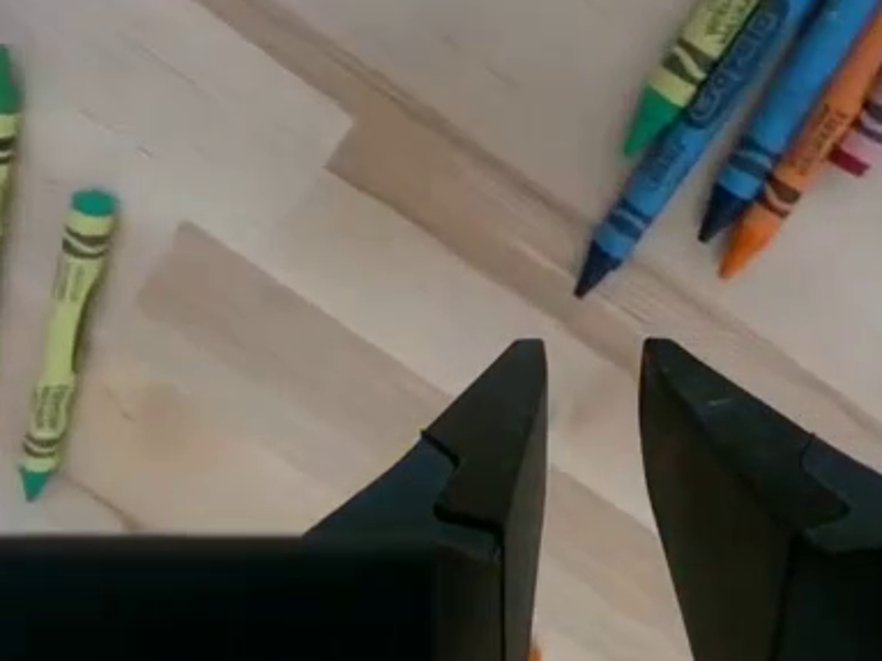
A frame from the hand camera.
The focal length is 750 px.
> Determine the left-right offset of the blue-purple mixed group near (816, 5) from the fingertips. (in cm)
The left/right displacement of the blue-purple mixed group near (816, 5) relative to the tool tip is 4 centimeters to the right.
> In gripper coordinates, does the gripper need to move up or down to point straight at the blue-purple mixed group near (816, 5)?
For pointing at the blue-purple mixed group near (816, 5), the required vertical shift in the gripper's frame is up.
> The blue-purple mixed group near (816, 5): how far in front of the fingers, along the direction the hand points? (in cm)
The axial distance from the jaws to the blue-purple mixed group near (816, 5) is 5 centimeters.
